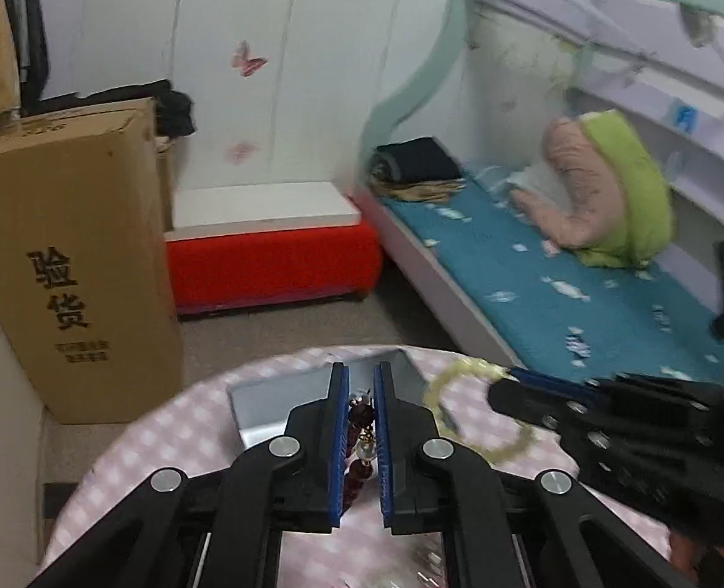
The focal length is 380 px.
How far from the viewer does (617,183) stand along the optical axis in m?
1.180

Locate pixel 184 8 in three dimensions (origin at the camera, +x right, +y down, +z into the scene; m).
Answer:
(-0.610, -0.964, 0.928)

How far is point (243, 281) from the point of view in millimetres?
1294

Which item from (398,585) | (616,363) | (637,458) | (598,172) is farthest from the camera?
(598,172)

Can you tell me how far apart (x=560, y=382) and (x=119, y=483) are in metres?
0.318

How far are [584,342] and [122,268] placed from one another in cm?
116.2

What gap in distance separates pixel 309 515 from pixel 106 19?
1491mm

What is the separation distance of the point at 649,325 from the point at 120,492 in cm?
142.3

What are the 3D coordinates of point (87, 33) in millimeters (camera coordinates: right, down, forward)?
(-942, -871, 816)

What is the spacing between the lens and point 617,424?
124mm

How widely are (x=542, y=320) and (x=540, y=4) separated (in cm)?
151.7

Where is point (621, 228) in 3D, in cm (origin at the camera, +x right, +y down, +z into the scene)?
(99.5, -24.3, 120.9)

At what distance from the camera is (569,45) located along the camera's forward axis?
1503 millimetres

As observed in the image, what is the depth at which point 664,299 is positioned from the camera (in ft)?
3.927

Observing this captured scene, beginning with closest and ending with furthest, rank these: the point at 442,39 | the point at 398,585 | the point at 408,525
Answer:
the point at 408,525 < the point at 398,585 < the point at 442,39

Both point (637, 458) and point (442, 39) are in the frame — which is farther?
point (442, 39)

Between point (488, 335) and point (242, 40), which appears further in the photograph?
point (242, 40)

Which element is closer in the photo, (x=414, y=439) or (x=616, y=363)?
(x=414, y=439)

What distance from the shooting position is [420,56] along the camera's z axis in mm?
1358

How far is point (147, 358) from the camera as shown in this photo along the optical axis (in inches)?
34.28

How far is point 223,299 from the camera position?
1307 millimetres

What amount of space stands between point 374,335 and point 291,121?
0.897 metres

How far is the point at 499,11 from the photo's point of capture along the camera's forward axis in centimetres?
129.9
